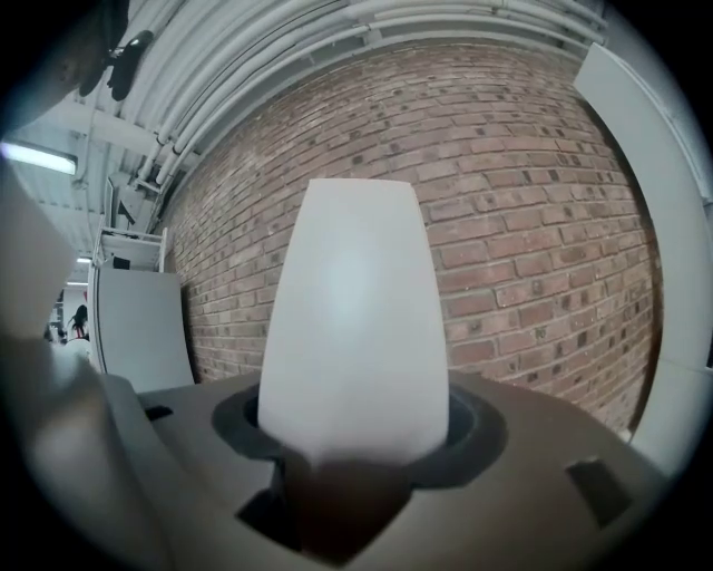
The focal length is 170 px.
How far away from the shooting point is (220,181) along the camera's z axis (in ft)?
2.440

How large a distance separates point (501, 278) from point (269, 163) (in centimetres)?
92.3

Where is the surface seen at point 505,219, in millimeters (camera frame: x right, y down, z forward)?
(370, -159, 320)

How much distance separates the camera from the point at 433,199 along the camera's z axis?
38.1 centimetres

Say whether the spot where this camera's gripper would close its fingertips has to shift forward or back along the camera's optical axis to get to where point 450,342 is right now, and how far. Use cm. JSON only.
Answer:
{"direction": "forward", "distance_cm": 25.5}

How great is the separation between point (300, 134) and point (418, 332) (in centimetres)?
83.8

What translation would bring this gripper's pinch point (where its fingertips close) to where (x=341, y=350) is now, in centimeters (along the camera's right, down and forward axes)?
(0.1, -2.7, -4.3)

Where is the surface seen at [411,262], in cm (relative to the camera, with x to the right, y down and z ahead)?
(2.8, -1.0, 8.0)

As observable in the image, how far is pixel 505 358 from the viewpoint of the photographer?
1.018ft

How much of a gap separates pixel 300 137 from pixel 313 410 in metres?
0.835

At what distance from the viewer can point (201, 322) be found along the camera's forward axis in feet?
2.431

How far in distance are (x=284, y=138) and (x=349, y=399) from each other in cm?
91.0

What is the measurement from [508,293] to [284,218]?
27.34 inches

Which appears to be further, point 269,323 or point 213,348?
point 213,348

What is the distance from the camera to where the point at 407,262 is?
80 mm

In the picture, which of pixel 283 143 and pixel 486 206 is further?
pixel 283 143

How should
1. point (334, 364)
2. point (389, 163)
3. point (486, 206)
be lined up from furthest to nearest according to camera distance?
point (389, 163), point (486, 206), point (334, 364)

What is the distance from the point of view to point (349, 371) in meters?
0.060

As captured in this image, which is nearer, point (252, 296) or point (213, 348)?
point (252, 296)

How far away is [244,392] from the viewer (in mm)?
59

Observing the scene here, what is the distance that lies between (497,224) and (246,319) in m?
0.868

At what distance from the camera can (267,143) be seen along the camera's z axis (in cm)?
61.2

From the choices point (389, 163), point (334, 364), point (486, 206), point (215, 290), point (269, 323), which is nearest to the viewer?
point (334, 364)

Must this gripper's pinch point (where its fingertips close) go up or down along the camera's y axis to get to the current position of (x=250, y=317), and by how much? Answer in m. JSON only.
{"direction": "down", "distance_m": 0.078}

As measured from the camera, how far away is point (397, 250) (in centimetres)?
8.3

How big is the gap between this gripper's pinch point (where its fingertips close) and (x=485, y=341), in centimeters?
39.8

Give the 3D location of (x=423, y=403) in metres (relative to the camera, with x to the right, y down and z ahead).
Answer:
(0.027, 0.047, 0.055)
